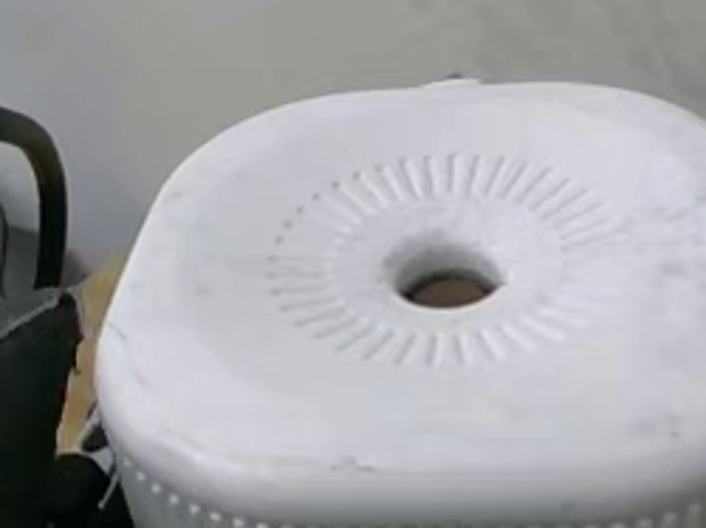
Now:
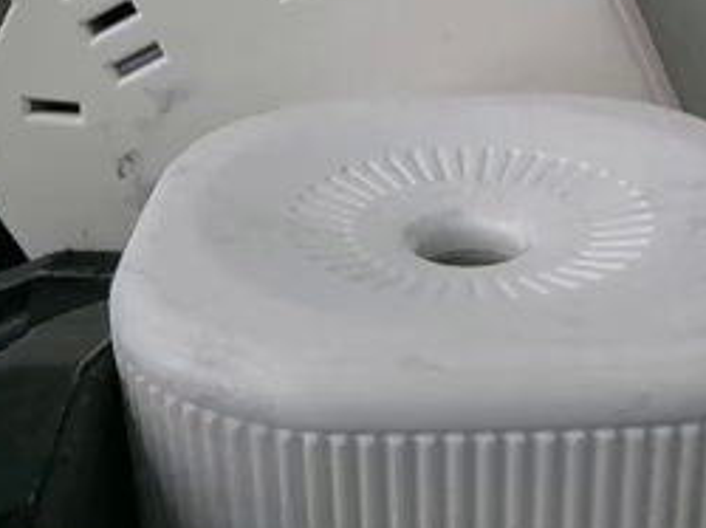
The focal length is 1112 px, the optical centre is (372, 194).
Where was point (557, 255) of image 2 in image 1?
moved
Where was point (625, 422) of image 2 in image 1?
moved
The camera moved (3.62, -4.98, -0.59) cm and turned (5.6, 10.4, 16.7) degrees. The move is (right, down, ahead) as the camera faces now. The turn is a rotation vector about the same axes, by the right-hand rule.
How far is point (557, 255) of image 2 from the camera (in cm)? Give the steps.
In image 1: it moved, so can't triangulate
Depth by eye ≈ 8.5 cm
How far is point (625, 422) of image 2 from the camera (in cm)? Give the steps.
In image 1: it moved, so can't triangulate
Depth by eye ≈ 6.8 cm
